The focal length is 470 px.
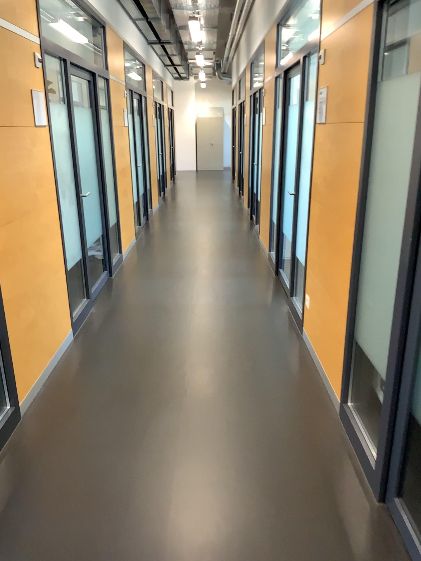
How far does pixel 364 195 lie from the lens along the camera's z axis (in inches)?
88.7

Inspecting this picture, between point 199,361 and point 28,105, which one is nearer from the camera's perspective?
point 28,105

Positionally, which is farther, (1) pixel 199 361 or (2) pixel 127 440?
(1) pixel 199 361

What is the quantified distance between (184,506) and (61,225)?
6.83 feet

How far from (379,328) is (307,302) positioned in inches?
51.3

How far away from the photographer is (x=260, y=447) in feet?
7.81

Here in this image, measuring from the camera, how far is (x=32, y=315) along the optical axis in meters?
2.77

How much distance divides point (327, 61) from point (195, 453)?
2.40 meters

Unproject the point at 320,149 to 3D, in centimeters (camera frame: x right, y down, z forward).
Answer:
(73, -83, 308)

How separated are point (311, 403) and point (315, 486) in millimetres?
666

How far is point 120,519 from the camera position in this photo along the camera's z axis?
1.94 m

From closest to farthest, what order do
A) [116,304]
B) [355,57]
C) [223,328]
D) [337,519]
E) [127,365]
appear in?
1. [337,519]
2. [355,57]
3. [127,365]
4. [223,328]
5. [116,304]

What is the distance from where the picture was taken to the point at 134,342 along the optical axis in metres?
3.56

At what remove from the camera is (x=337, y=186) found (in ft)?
8.89

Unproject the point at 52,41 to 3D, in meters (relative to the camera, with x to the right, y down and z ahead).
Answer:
(-1.04, -1.55, 3.10)

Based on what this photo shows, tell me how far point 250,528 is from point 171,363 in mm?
1448

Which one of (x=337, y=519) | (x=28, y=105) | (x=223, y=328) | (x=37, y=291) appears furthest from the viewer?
(x=223, y=328)

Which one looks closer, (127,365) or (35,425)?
(35,425)

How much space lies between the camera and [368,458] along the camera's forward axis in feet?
7.31

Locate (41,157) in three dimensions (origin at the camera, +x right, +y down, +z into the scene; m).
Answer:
(-1.02, -0.71, 2.84)

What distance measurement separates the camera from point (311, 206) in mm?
3305

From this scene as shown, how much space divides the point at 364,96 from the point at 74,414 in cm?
226

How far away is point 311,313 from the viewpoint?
130 inches
